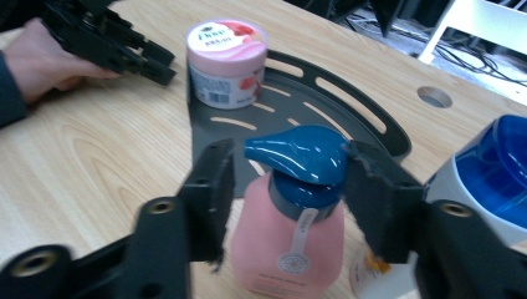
[request] Suppose a gust pushed the pink jar leftward in the camera's view. Would that bring it nearer to the blue cap at (x=491, y=168) side to side?
[reply] No
[request] Dragging a cursor across the photo from the right edge to the left edge, which would it pass first, the pink pump bottle at (x=286, y=248) or the blue cap at (x=491, y=168)?
[reply] The blue cap
[request] Suppose a depth sensor read the pink jar as exactly as far away as the pink pump bottle at (x=286, y=248), and the reading for the pink pump bottle at (x=286, y=248) was accurate. Was the reading for the pink jar too high or too low?
[reply] Too low
[request] If the image is revealed gradually from the bottom up, which of the pink pump bottle at (x=286, y=248) or the pink jar appears last?
[reply] The pink jar
